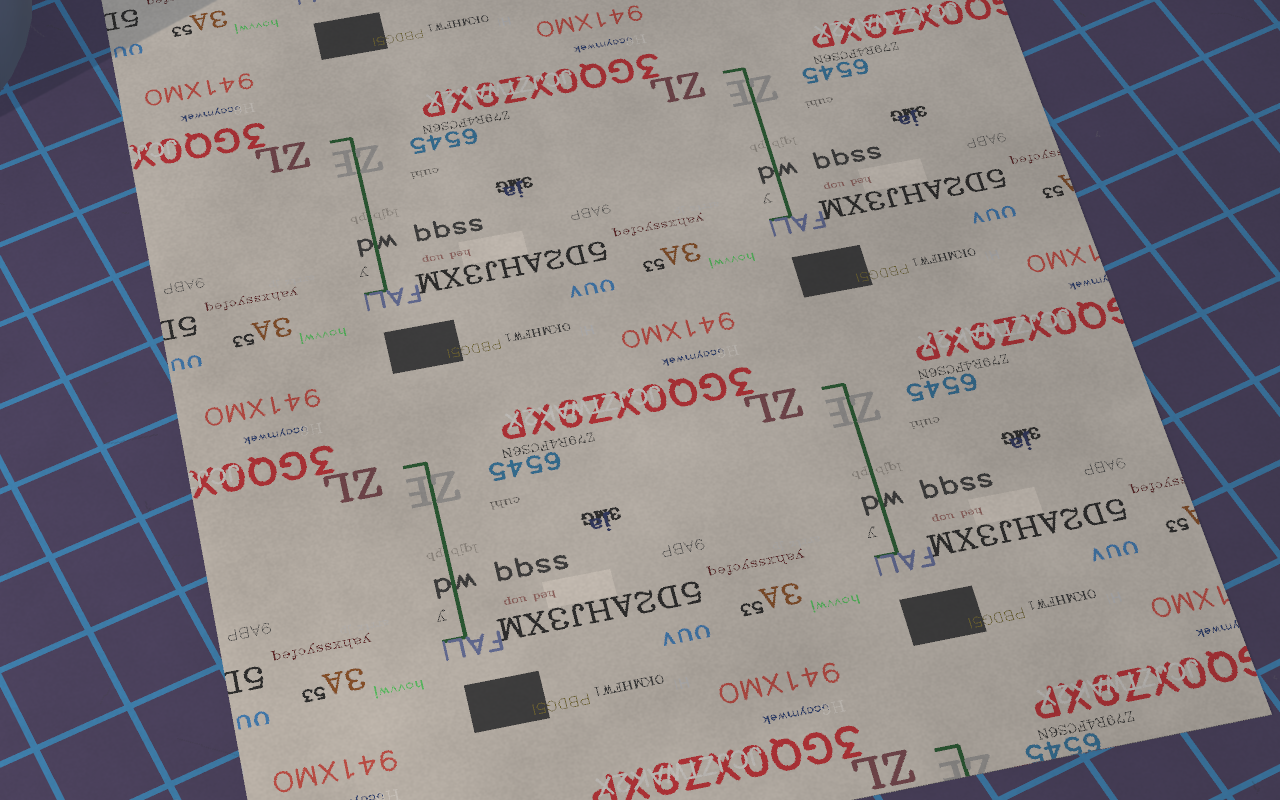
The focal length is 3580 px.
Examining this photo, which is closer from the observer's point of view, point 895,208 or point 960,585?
point 960,585

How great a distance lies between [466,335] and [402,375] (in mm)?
18

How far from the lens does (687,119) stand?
2.739 ft

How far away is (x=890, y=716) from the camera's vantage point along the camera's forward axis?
0.742 metres

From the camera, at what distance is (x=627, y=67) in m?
0.844

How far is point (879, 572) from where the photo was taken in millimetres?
762

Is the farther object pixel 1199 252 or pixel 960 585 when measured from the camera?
pixel 1199 252

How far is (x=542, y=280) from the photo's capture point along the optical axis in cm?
80.8

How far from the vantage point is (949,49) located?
0.847 metres

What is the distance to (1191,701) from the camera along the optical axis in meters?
0.743

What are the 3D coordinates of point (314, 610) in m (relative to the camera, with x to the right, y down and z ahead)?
(-0.069, 0.045, 0.758)

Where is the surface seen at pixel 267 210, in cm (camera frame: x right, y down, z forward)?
(-8.5, -4.3, 82.0)

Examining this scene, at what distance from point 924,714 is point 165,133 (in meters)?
0.231

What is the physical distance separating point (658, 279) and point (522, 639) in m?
0.099

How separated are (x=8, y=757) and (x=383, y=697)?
78 mm

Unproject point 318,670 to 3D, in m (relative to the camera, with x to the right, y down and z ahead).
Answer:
(-0.067, 0.057, 0.749)

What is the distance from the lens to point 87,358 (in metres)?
0.797

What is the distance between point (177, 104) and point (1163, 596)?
25.9cm

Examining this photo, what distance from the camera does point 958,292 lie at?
80.5 centimetres

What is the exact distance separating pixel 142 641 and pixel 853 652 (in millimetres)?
150
